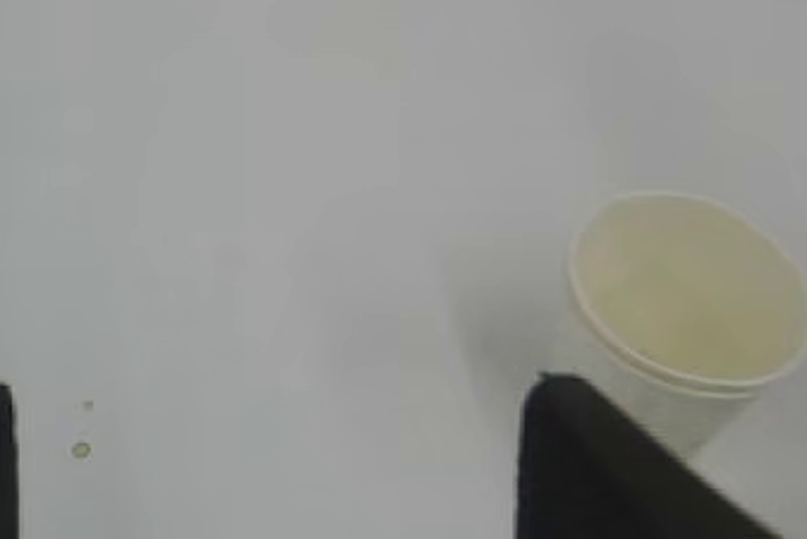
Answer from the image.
Prompt: Identify whether the paper cup at (683,312) is left or right of the gripper in the image. Reply in plain English.
Response: Compared with the jaws, the paper cup at (683,312) is off to the right.

Prompt: How far forward must the end effector still travel before its fingertips draw even with the paper cup at (683,312)? Reply in plain English.
Response: The fingertips would draw even with the paper cup at (683,312) after a forward move of 25.6 cm.

